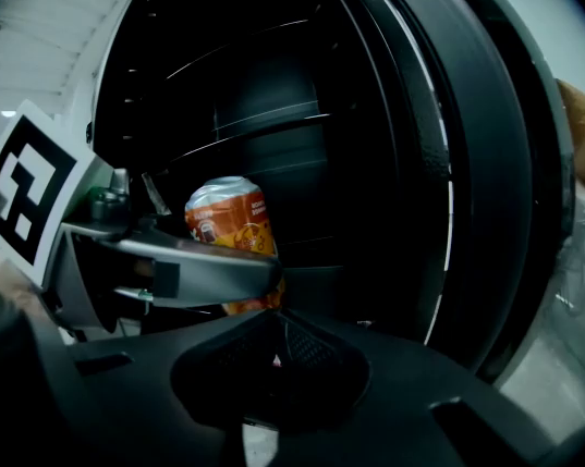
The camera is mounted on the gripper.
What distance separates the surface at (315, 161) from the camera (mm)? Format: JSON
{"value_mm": 357}
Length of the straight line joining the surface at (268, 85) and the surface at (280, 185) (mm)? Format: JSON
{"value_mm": 267}
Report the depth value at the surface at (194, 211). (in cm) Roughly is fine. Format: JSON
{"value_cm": 9}
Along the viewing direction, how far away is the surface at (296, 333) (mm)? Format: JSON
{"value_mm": 82}
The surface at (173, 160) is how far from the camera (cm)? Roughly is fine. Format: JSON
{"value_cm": 18}
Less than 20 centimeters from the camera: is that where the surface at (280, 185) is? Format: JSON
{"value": false}
